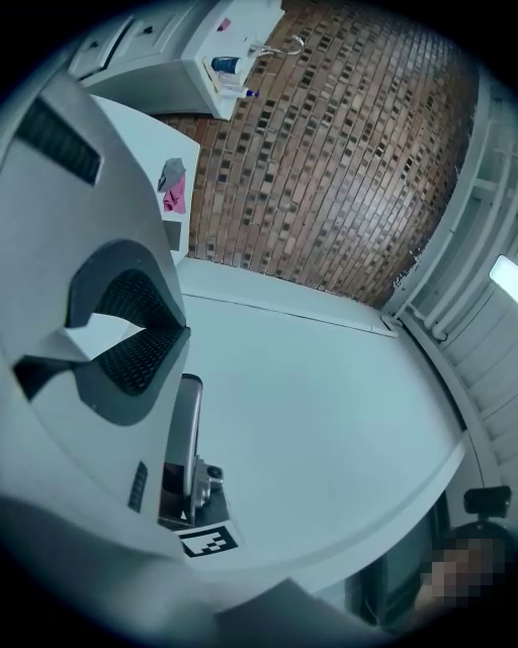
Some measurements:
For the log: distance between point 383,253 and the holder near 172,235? 133.6 centimetres
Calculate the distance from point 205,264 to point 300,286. 67.5 centimetres
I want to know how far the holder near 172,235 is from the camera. 34.9 centimetres
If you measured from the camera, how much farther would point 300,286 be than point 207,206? 35.7 centimetres
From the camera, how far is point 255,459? 31.6 centimetres
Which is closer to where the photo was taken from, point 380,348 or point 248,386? point 248,386
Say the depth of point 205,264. 90.7 centimetres
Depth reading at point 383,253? 90.2 centimetres
